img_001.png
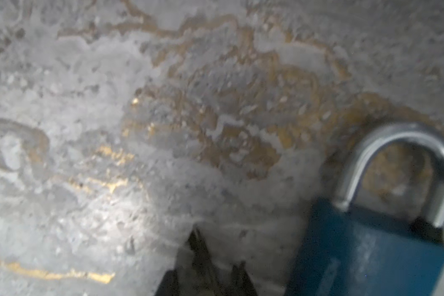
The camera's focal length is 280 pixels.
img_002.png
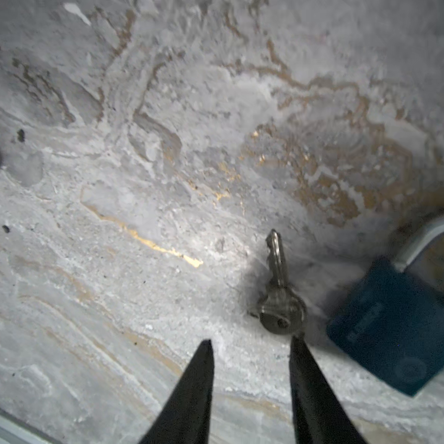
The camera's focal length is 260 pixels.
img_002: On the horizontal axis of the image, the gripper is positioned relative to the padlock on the left.
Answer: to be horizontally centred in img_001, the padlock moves left.
